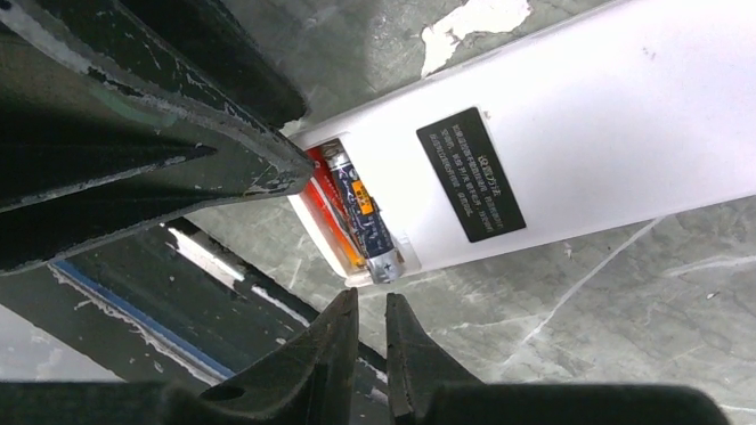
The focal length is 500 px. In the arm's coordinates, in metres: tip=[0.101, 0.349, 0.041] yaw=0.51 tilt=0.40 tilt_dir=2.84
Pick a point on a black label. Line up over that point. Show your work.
Black label: at (456, 141)
Going straight down, the gripper lands at: (382, 277)
Gap right in the image ≈ 0.020 m
Gap up in the image ≈ 0.048 m
Image right, in the arm's axes = (cos(yaw), sin(yaw)) = (cos(0.51), sin(0.51)) = (0.873, 0.488)
Image up, in the arm's axes = (-sin(yaw), cos(yaw)) = (-0.488, 0.873)
Move = gap right × image right + gap up × image up = 0.020 × (0.873, 0.488) + 0.048 × (-0.488, 0.873) = (-0.006, 0.052) m
Target = tip + move = (0.101, 0.349) + (-0.006, 0.052) = (0.095, 0.401) m
Distance to move = √((-0.006)² + 0.052²) = 0.052 m
Lined up before moving (within 0.02 m)? 0.052 ≥ 0.02, so no
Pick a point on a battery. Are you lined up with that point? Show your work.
Battery: at (368, 229)
Going straight down, the gripper lands at: (382, 277)
Gap right in the image ≈ -0.004 m
Gap up in the image ≈ 0.017 m
Image right, in the arm's axes = (cos(yaw), sin(yaw)) = (cos(0.51), sin(0.51)) = (0.873, 0.488)
Image up, in the arm's axes = (-sin(yaw), cos(yaw)) = (-0.488, 0.873)
Move = gap right × image right + gap up × image up = -0.004 × (0.873, 0.488) + 0.017 × (-0.488, 0.873) = (-0.012, 0.013) m
Target = tip + move = (0.101, 0.349) + (-0.012, 0.013) = (0.089, 0.362) m
Distance to move = √((-0.012)² + 0.013²) = 0.018 m
Lined up (within 0.02 m)? 0.018 < 0.02, so yes
